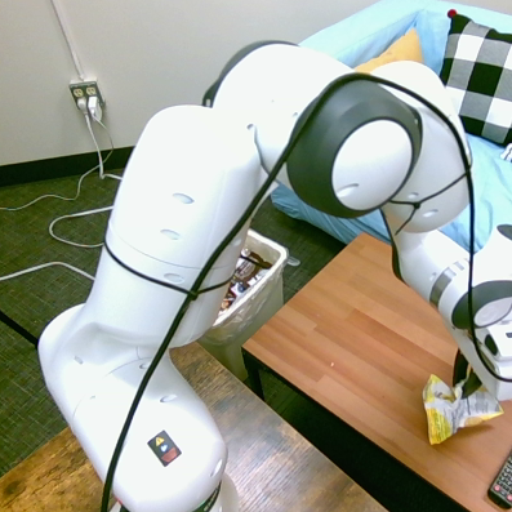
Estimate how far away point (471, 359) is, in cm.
84.2
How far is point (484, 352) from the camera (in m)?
0.807
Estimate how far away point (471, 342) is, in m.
0.840
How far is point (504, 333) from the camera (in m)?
0.758
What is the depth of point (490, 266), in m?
0.686
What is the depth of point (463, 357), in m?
0.881
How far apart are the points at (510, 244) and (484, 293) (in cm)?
8.7
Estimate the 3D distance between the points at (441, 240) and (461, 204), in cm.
22.5
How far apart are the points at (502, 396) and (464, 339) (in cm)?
12.2
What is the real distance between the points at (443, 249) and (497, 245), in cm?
7.4
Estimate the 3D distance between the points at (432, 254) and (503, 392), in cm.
24.3
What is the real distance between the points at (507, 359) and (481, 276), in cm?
15.1
